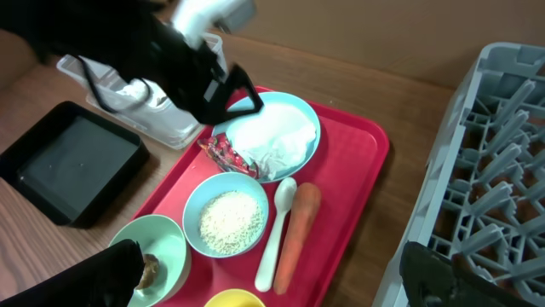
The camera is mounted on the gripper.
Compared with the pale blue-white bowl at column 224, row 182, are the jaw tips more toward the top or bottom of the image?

bottom

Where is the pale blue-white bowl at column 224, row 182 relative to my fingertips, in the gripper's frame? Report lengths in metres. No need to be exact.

0.07 metres left, 0.14 metres down and 0.28 metres forward

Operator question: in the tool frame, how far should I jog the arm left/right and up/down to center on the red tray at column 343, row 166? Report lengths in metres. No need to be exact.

0.11 metres right and 0.12 metres down

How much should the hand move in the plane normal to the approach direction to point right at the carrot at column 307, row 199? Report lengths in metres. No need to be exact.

0.05 metres right and 0.14 metres down

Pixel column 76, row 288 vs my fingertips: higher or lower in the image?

lower

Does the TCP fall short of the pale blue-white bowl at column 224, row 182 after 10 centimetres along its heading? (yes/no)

yes

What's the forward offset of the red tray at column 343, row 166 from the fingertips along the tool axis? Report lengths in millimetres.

306 millimetres

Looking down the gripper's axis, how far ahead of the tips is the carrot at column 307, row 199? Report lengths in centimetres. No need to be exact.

24 centimetres

